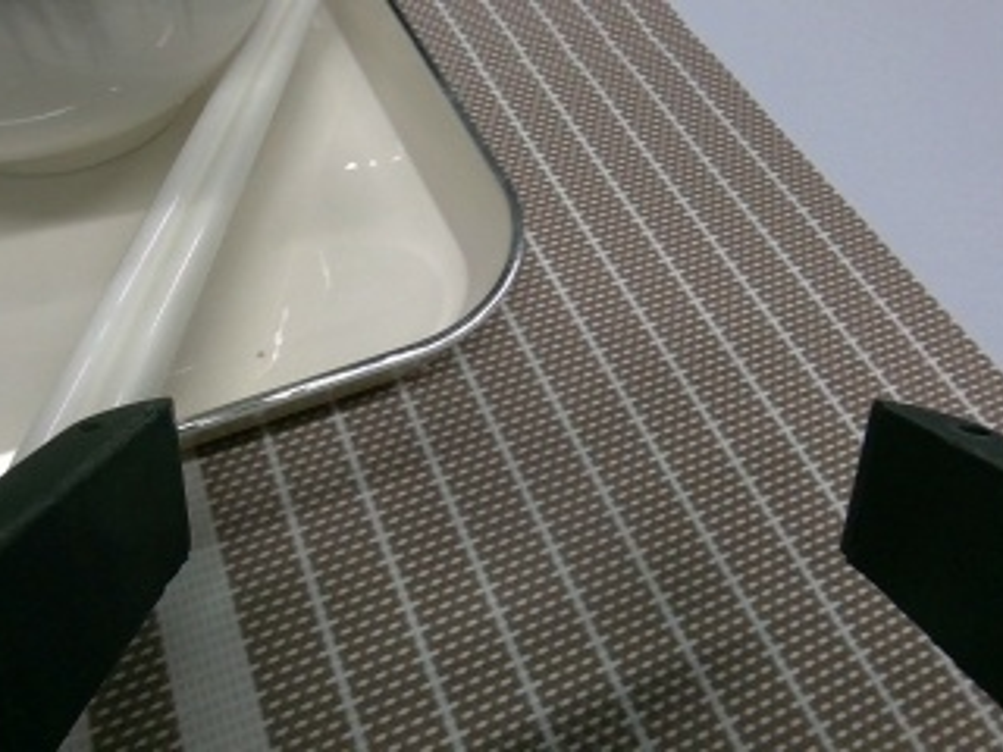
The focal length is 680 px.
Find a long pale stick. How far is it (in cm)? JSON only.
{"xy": [180, 267], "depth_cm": 12.0}
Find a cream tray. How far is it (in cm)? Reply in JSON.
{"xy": [418, 249], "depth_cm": 14.1}
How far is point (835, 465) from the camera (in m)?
0.124
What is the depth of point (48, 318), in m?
0.127
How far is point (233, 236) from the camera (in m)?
0.140
